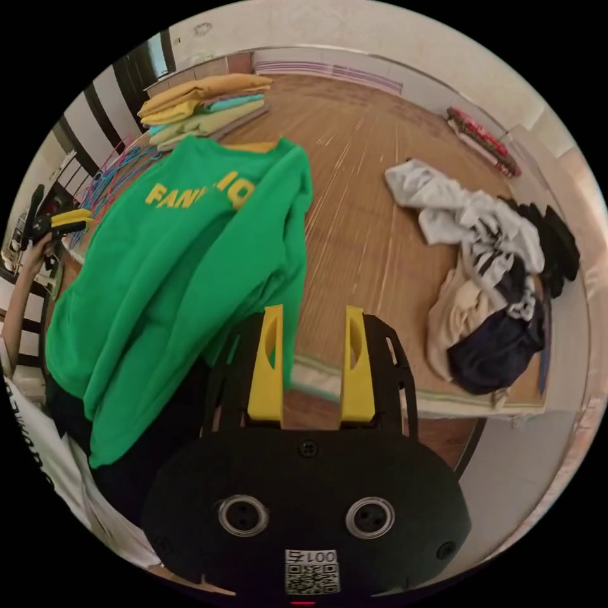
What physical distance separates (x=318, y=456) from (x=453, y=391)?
12.27 inches

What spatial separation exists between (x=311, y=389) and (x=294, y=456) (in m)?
0.17

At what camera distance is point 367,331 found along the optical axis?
93mm

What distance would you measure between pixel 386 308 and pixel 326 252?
0.376ft

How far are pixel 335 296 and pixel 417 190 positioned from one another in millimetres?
258

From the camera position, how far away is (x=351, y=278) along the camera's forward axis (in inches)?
9.26

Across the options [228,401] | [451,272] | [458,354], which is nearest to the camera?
[228,401]

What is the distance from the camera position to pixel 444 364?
0.21 metres

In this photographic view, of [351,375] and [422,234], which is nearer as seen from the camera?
[351,375]

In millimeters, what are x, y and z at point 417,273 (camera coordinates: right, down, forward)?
(177, -56, 249)

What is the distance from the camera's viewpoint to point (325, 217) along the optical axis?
0.842 ft

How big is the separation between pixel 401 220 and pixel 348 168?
0.522 ft

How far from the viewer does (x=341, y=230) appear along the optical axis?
253 millimetres

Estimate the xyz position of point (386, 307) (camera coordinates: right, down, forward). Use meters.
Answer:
(0.110, -0.002, 0.231)

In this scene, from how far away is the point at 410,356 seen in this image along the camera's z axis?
221mm

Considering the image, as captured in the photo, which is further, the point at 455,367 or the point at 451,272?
the point at 451,272

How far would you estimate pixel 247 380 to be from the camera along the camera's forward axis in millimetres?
70

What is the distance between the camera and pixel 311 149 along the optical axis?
12.05 inches

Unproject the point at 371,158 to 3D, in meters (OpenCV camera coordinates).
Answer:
(0.154, -0.353, 0.314)

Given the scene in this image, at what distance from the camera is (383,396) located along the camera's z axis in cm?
6.4

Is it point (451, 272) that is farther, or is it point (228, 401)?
point (451, 272)

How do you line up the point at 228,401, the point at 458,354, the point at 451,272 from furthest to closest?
the point at 451,272
the point at 458,354
the point at 228,401

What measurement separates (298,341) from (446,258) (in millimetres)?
307
